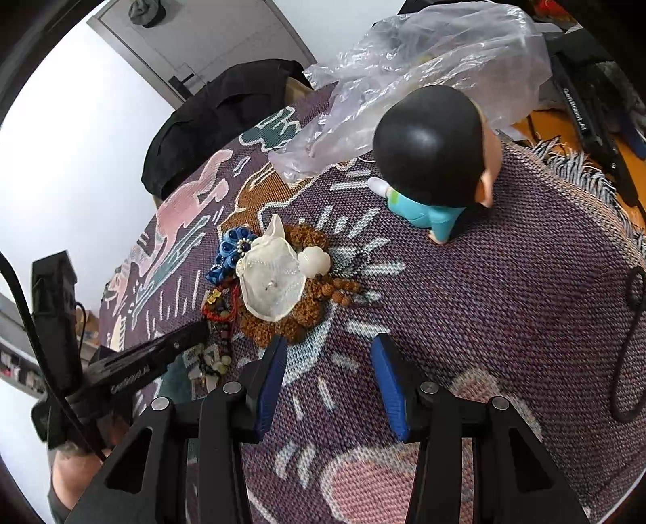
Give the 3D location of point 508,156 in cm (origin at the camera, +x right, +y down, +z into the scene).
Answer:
(13.6, -9.1, 13.4)

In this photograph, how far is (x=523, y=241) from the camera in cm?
11.0

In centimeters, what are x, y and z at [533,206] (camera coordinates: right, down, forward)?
(13.2, -4.5, 11.4)

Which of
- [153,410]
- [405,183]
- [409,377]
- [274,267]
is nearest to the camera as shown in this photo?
[153,410]

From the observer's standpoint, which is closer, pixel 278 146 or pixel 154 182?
pixel 278 146

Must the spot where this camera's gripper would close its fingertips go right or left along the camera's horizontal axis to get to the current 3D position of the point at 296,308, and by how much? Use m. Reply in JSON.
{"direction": "left", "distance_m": 0.020}

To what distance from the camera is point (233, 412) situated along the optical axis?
6.9 centimetres

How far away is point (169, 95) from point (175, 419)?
5.521ft

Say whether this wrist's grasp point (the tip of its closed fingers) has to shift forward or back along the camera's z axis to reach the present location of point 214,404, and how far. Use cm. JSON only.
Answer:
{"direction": "back", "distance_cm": 6.2}

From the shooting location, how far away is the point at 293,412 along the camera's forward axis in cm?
13.4

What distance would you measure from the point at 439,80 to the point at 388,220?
0.105 metres

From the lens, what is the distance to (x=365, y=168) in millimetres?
206

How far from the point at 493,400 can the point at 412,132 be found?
0.108m

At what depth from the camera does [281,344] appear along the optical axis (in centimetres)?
11.0

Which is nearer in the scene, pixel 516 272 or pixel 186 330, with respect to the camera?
pixel 516 272

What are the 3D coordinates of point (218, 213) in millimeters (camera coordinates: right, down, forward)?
(-146, -87, 307)

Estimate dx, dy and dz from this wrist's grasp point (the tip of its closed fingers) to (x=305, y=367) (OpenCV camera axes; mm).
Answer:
(-14, 19, 16)

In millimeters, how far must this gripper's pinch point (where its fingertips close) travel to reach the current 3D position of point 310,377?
29

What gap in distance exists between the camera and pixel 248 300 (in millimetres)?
168

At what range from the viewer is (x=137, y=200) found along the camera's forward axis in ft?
4.253

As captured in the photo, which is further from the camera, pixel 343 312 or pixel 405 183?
pixel 343 312

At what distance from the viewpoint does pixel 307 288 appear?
0.510 ft

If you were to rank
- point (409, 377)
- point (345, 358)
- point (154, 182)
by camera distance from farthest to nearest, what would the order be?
point (154, 182) → point (345, 358) → point (409, 377)

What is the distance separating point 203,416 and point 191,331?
144 millimetres

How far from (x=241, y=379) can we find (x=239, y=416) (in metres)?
0.018

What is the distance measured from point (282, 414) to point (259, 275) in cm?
9.5

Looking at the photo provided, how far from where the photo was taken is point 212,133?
0.486 metres
